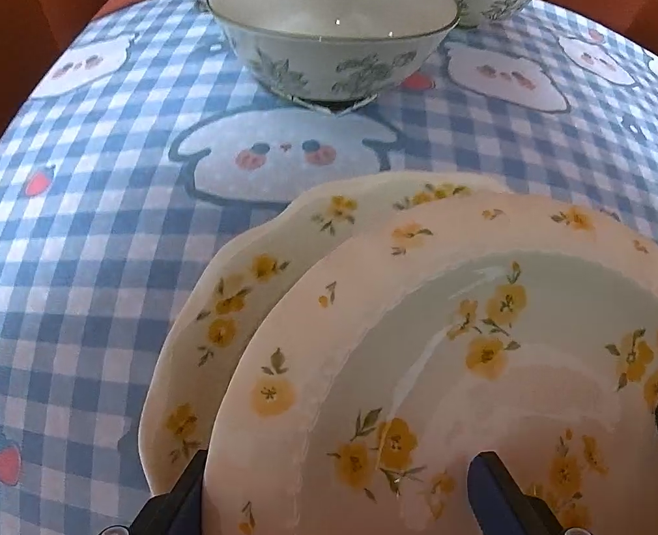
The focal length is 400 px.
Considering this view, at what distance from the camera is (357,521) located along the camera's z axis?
94 millimetres

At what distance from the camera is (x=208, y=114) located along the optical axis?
0.222 meters

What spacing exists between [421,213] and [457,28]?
269mm

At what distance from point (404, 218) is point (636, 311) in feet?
0.293

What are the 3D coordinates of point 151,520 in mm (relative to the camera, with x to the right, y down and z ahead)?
(-40, 53, 69)

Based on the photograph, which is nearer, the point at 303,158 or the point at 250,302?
the point at 250,302

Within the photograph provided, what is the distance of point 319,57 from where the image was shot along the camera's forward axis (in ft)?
0.506

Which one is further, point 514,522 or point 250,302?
point 250,302

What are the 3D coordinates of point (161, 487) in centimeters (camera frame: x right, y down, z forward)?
(-5.3, 6.5, 10.2)

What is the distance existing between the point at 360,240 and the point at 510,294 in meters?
0.051

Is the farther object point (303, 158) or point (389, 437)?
point (303, 158)

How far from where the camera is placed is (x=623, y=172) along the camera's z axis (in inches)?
9.04

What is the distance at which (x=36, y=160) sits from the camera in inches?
8.25

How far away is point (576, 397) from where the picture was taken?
0.116m

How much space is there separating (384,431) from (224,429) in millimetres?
46

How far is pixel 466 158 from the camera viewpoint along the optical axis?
0.702 feet

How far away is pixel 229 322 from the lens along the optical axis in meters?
0.136

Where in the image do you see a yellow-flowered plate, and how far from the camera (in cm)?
(473, 416), 11.5 cm
